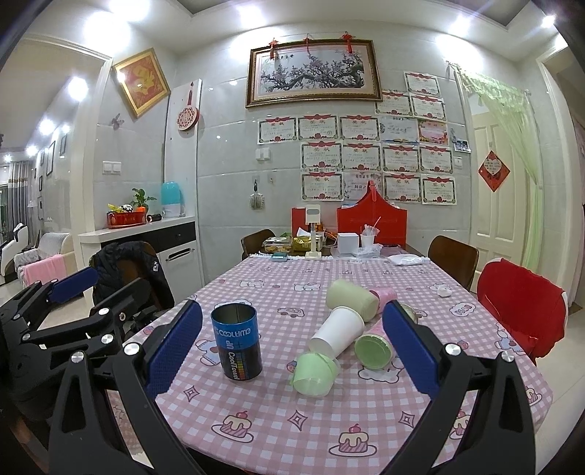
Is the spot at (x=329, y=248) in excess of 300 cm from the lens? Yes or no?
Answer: no
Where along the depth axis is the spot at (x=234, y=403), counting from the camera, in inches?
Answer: 9.5 in
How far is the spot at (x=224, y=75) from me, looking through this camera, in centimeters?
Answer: 142.9 cm
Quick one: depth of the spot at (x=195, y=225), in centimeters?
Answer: 165.7 cm
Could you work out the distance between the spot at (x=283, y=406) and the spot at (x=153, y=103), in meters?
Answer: 2.068 m
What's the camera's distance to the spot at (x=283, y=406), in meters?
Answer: 0.242 m
